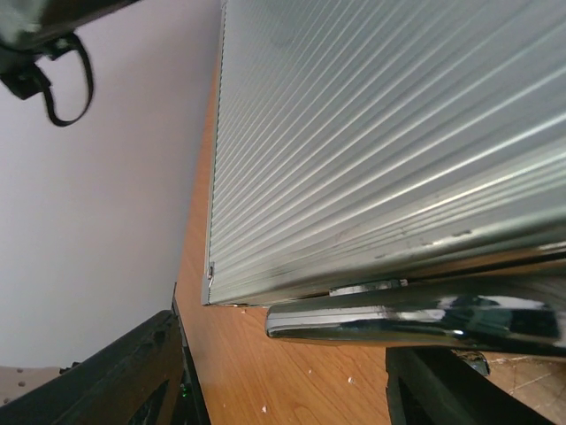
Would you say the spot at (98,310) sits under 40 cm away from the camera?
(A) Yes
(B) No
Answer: (B)
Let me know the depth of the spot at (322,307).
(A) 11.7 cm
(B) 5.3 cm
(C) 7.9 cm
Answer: (C)
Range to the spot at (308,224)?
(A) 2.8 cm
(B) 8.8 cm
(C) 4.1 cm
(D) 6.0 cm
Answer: (B)
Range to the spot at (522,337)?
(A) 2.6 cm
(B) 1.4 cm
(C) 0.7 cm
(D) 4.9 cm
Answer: (D)
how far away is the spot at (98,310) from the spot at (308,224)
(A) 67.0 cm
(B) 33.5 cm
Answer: (A)
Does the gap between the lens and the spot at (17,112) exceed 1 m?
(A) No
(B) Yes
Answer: (A)
